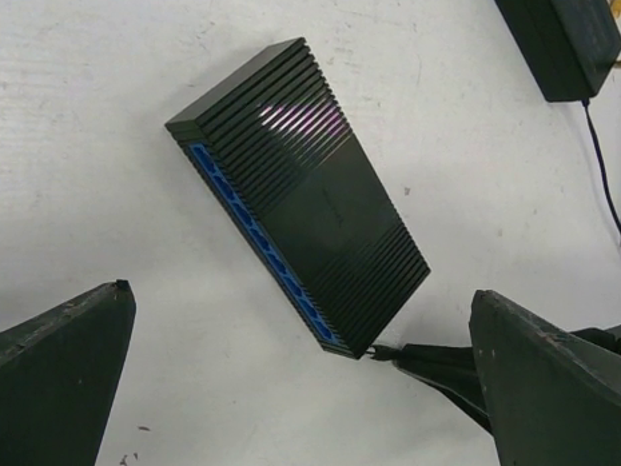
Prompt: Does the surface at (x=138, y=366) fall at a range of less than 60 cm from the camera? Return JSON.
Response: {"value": true}

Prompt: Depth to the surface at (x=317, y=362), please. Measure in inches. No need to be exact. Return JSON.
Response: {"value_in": 12}

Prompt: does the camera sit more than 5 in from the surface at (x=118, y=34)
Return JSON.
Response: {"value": true}

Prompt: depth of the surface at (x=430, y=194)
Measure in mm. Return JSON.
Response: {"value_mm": 343}

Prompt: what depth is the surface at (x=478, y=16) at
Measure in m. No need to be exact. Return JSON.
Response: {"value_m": 0.36}

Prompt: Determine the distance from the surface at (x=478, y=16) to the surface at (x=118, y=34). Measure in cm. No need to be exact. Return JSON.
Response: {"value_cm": 23}

